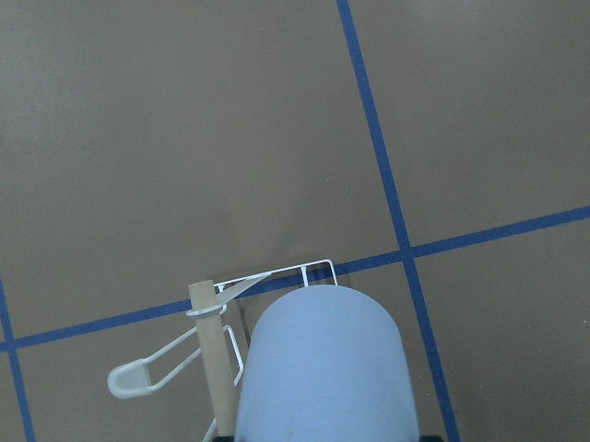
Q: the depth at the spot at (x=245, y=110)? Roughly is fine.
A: 405 millimetres
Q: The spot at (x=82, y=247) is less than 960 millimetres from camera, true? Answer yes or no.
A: yes
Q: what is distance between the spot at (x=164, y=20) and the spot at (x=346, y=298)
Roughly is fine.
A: 367 millimetres
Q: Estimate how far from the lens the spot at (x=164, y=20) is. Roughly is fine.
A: 416 millimetres
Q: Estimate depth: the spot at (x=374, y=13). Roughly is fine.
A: 390 millimetres
